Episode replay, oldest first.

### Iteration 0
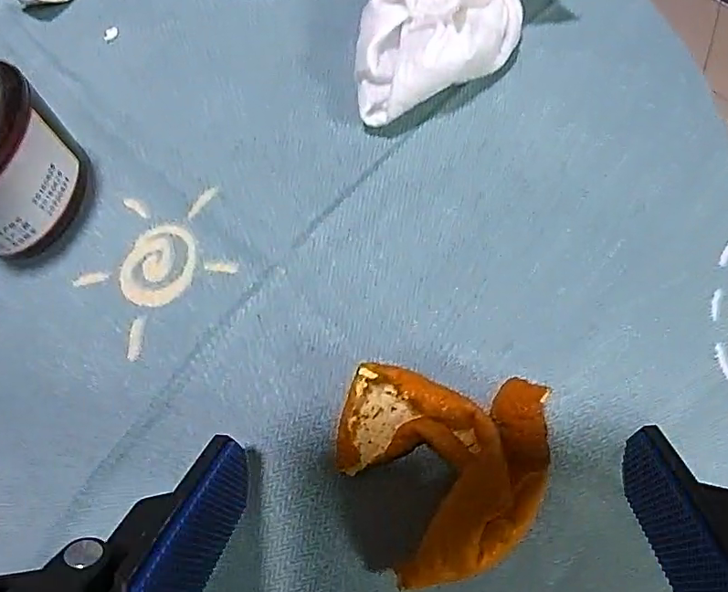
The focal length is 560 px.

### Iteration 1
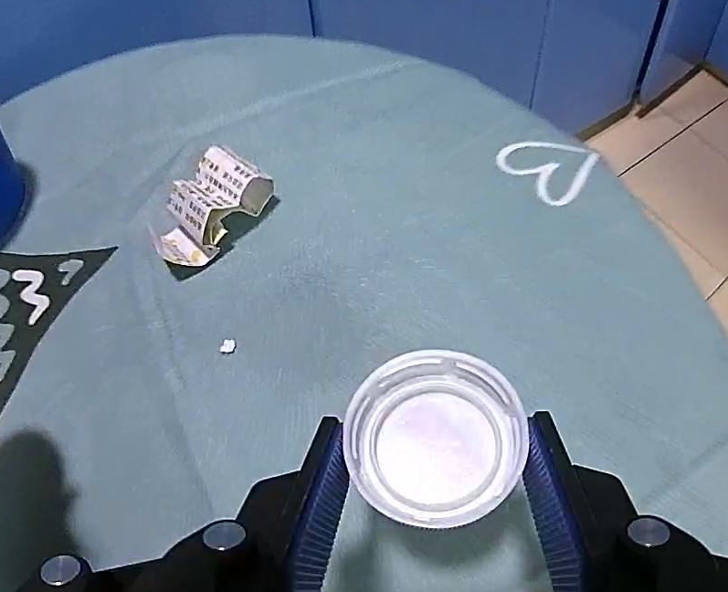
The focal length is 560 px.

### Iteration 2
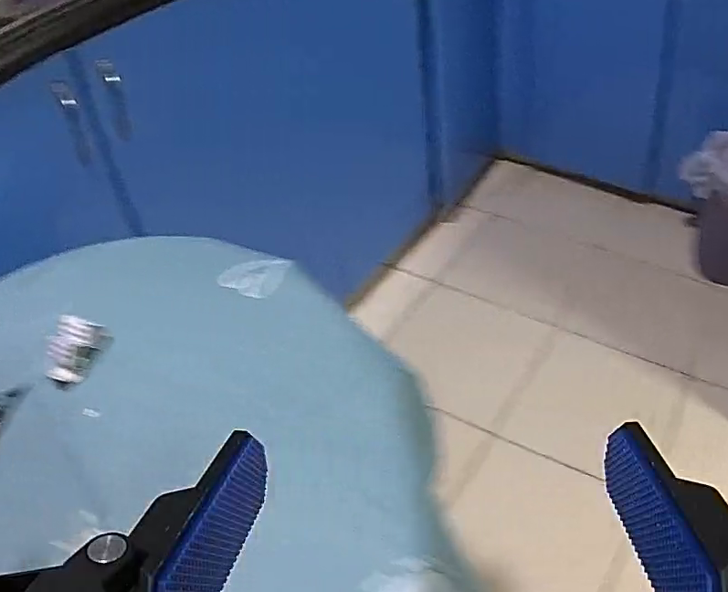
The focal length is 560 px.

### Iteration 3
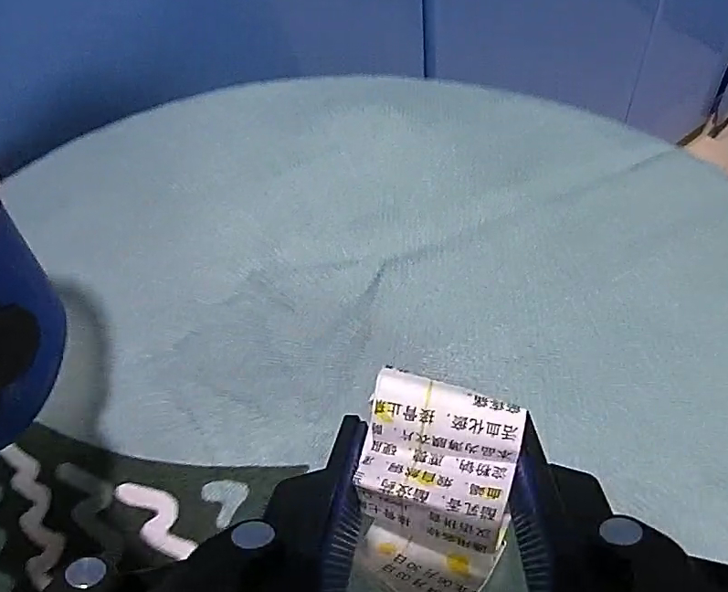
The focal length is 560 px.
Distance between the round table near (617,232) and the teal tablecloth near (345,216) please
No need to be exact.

10 centimetres.

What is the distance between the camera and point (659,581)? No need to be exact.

6 centimetres.

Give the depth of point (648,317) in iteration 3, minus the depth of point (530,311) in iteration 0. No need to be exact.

3 centimetres.

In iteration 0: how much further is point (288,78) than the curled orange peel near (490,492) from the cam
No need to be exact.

6 centimetres.

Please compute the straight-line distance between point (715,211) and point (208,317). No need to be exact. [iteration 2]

113 centimetres.

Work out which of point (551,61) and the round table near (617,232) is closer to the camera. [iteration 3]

The round table near (617,232).

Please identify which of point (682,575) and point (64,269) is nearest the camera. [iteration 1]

Point (682,575).

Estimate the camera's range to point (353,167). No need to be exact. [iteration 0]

15 centimetres.

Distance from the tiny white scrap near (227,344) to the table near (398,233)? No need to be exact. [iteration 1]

8 centimetres.

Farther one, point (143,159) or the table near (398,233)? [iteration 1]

Point (143,159).

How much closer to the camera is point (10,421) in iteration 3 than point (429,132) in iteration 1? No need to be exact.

12 centimetres.

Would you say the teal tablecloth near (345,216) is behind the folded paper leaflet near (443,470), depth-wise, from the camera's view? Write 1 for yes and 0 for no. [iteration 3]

1

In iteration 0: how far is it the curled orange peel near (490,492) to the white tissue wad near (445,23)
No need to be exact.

12 centimetres.

